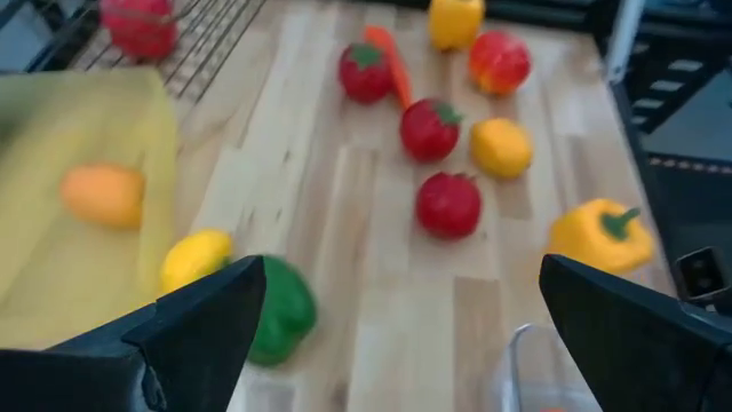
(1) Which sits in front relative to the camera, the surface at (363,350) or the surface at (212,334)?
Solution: The surface at (212,334)
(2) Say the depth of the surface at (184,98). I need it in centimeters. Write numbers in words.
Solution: Forty-five centimetres
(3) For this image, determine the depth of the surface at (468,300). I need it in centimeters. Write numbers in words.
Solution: Thirty-five centimetres
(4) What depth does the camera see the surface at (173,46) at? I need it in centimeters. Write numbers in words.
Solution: Forty-eight centimetres
